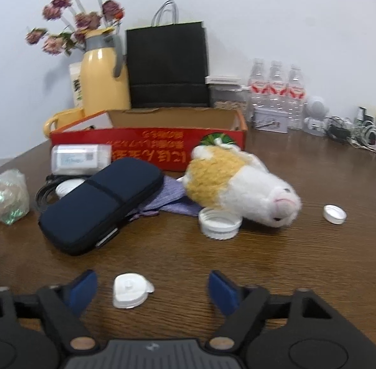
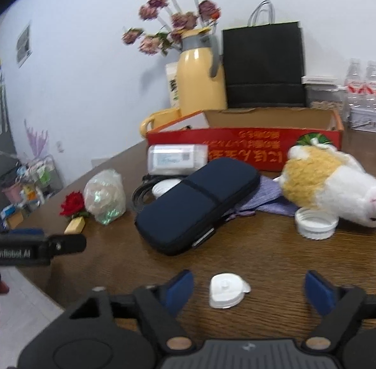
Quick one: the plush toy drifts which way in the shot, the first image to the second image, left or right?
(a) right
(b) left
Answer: (a) right
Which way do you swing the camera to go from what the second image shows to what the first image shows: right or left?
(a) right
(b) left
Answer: (a) right
